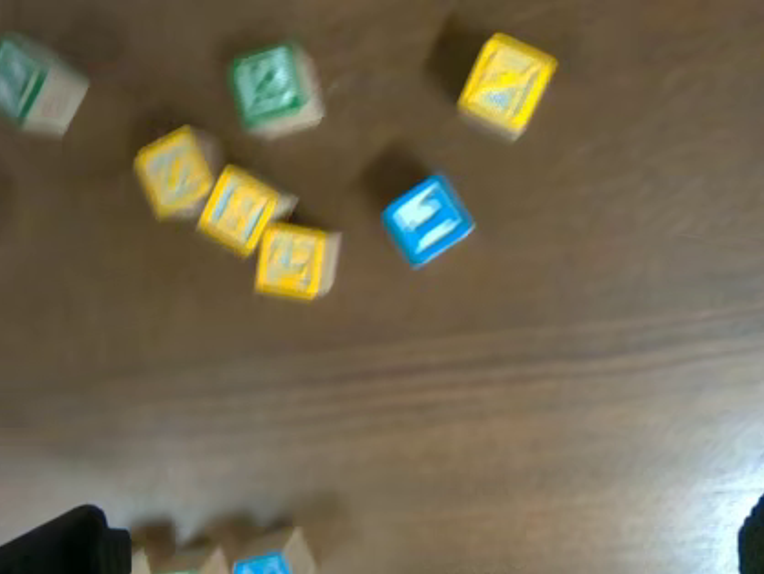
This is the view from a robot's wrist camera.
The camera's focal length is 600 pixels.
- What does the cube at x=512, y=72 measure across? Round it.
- 3 cm
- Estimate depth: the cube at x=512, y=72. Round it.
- 26 cm
